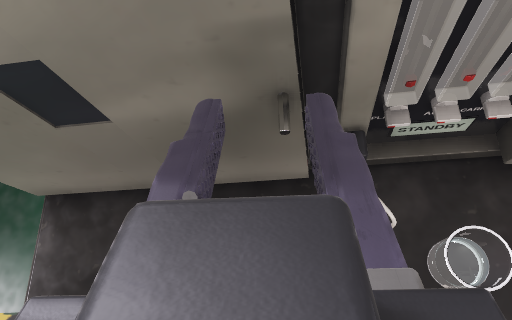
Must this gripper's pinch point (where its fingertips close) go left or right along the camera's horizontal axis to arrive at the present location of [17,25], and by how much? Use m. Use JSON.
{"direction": "left", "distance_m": 0.129}

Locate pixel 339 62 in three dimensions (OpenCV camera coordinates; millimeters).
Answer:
(57, -67, 253)

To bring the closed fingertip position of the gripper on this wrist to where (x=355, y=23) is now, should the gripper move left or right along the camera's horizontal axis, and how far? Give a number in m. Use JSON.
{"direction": "right", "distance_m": 0.049}

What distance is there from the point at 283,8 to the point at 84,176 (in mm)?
334

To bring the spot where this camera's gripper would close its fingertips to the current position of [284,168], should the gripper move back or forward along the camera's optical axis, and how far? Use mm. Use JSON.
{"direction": "forward", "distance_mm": 243}

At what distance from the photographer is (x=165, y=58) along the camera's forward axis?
0.728 feet

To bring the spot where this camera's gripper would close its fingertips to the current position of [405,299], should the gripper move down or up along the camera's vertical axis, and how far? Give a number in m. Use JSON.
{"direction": "down", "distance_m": 0.044}

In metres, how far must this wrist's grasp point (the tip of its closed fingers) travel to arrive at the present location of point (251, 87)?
0.09

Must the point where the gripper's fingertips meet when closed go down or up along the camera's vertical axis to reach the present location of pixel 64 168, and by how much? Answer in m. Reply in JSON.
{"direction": "down", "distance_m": 0.031}

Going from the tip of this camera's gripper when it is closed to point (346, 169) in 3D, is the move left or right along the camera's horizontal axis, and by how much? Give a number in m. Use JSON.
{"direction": "right", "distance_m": 0.023}

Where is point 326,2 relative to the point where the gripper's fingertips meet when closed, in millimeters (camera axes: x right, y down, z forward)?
(35, -65, 34)

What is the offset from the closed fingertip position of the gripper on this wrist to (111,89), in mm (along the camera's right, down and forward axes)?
(-103, -27, 86)

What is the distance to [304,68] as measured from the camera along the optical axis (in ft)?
0.85

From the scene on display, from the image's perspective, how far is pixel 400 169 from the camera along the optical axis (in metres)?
0.44

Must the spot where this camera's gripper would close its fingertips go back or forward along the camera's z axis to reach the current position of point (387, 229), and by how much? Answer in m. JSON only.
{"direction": "back", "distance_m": 0.079}

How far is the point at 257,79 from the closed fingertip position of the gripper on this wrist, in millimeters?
84

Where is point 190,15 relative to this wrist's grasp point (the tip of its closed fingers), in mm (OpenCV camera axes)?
(-38, -53, 22)

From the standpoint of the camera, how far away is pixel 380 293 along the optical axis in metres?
0.06

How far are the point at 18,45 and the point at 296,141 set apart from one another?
223 millimetres

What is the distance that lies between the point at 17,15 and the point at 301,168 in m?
0.29
